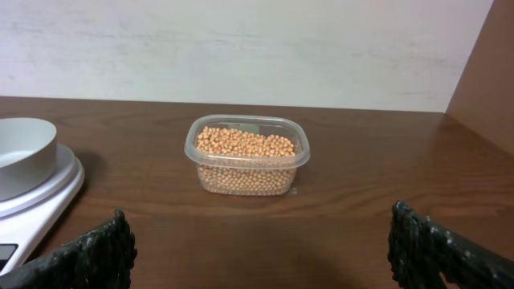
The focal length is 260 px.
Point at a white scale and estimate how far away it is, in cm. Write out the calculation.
Pixel: (30, 211)
Edge pixels: (15, 196), (51, 224)
Apparent size = √((51 - 15)² + (224 - 196)²) = 46 px
Actual size ≈ 4.6 cm
Depth = focal length · actual size / apparent size = 260 · 4.6 / 46 = 26.0 cm
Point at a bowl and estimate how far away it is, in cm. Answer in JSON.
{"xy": [27, 133], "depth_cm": 32.1}
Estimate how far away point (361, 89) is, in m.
0.623
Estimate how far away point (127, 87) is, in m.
0.579
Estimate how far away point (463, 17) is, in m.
0.557
